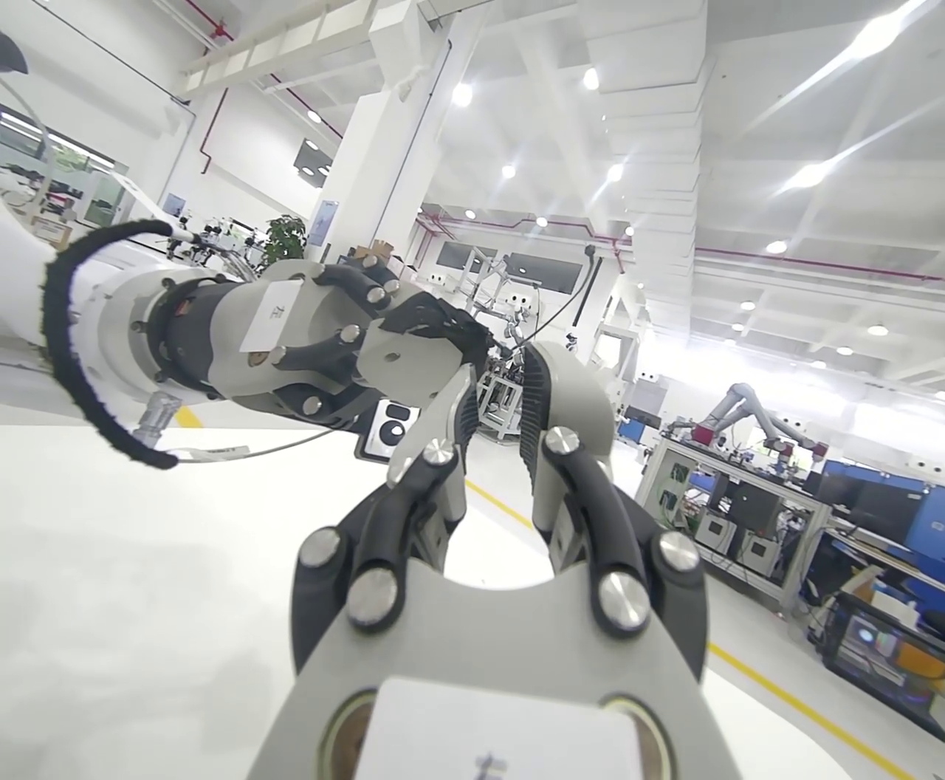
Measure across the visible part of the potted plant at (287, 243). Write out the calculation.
Actual size ≈ 57.3 cm
Edges: (266, 240), (303, 247)
Apparent size = √((303 − 266)² + (247 − 240)²) = 38 px
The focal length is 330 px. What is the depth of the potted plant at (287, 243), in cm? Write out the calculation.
Distance from the camera = focal length × actual size / apparent size = 330 × 57.3 / 38 = 497.6 cm
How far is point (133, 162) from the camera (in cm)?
581.0
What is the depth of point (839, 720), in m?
1.536
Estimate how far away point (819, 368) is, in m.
6.311
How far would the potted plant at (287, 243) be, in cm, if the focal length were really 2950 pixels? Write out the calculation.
Distance from the camera = focal length × actual size / apparent size = 2950 × 57.3 / 38 = 4448.3 cm
